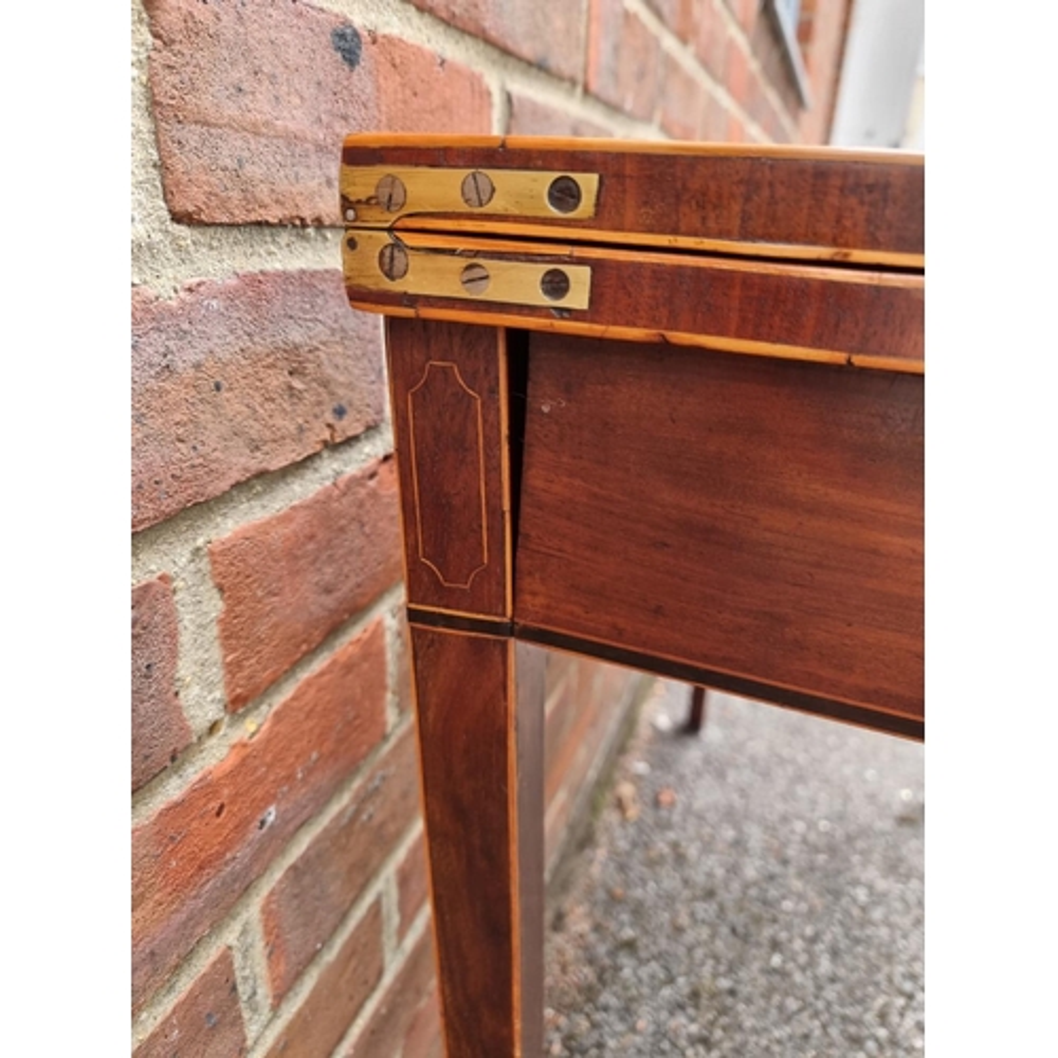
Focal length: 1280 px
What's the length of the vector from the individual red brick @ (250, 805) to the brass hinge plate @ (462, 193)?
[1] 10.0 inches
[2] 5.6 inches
[1] 10.0 inches
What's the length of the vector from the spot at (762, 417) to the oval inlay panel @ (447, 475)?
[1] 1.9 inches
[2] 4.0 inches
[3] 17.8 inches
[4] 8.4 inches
[2] 4.0 inches
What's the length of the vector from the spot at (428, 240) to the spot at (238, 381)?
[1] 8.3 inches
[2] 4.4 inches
[2] 4.4 inches
